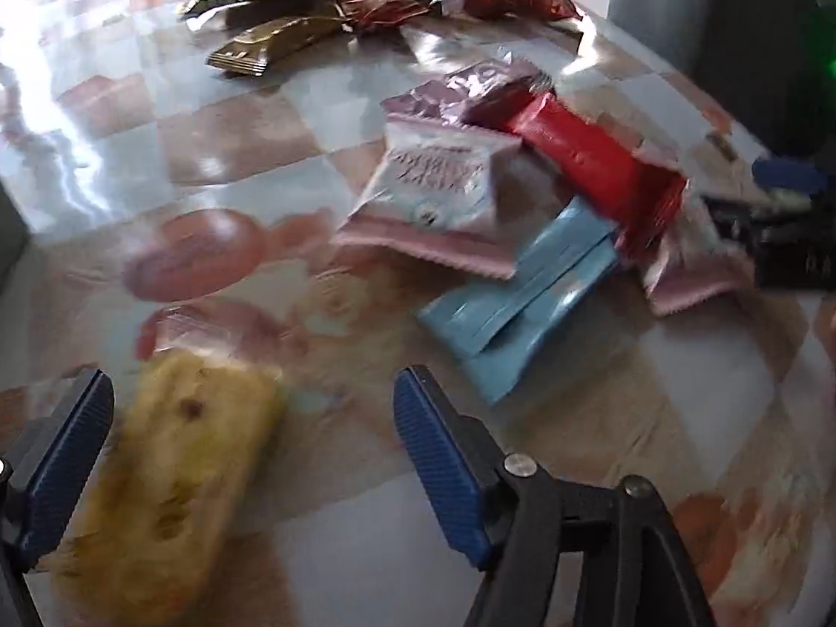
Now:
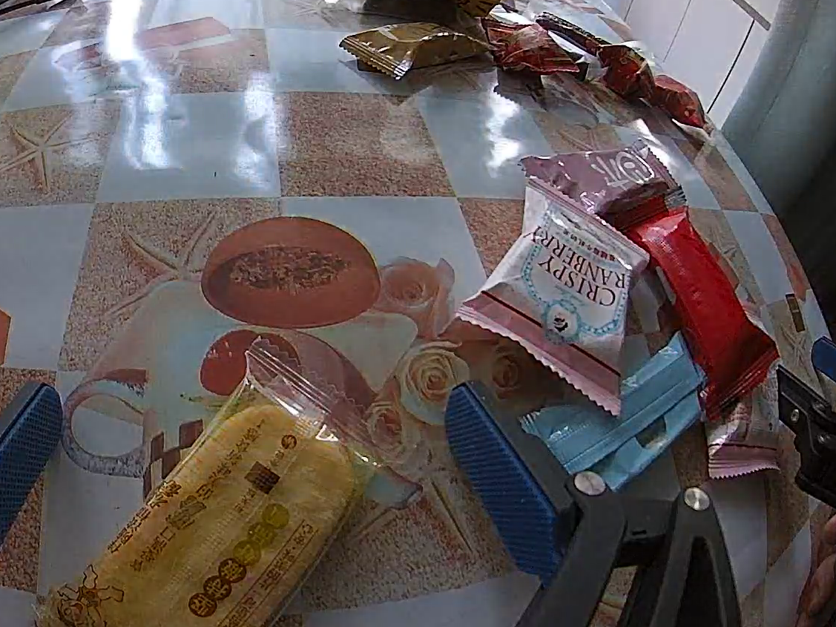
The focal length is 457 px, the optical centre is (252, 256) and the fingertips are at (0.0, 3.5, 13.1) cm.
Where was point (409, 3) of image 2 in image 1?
[265, 5]
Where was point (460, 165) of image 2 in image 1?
[328, 126]
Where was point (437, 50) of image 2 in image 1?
[292, 38]
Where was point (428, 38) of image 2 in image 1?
[278, 31]
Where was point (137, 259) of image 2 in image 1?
[73, 283]
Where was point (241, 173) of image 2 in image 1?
[142, 192]
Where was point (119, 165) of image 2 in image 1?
[48, 215]
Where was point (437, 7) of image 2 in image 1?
[294, 1]
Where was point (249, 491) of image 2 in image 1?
[181, 422]
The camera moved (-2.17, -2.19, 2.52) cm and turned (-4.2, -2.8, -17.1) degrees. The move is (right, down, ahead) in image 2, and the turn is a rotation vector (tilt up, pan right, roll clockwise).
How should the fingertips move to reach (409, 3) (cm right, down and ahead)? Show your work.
Match in image 1: (265, 5)
Lens distortion: too large to triangulate
Estimated depth ≈ 23.5 cm
Right of the camera ≈ 9.5 cm
Down from the camera ≈ -15.4 cm
Offset = (right, down, depth) - fingertips = (9.5, -15.4, 23.5) - (0.0, 3.5, 13.1) = (9.5, -18.9, 10.4) cm
Between the fingers? no
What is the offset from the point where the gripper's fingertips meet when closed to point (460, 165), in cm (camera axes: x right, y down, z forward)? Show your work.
Match in image 1: (328, 126)
Lens distortion: too large to triangulate
Estimated depth ≈ 16.4 cm
Right of the camera ≈ 8.2 cm
Down from the camera ≈ -3.6 cm
Offset = (right, down, depth) - fingertips = (8.2, -3.6, 16.4) - (0.0, 3.5, 13.1) = (8.2, -7.1, 3.3) cm
Between the fingers? no
